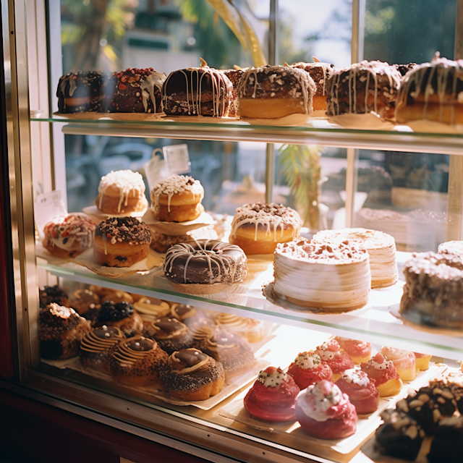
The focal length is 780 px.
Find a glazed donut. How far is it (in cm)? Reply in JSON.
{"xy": [205, 266], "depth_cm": 104.5}
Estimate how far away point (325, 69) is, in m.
1.07
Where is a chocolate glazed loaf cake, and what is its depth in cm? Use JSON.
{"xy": [197, 92], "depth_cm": 104.9}
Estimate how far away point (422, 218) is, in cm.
124.0
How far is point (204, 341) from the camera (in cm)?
121.9
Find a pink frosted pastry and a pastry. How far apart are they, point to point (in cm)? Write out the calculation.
Pink frosted pastry: pixel (325, 411), depth ≈ 100.1 cm
Pastry: pixel (323, 275), depth ≈ 95.5 cm
Gap across the image ≈ 17.8 cm
Depth gap = 100.1 - 95.5 = 4.6 cm
Straight-line distance = √(gap across the image² + depth gap²) = √(17.8² + 4.6²) = 18.4 cm
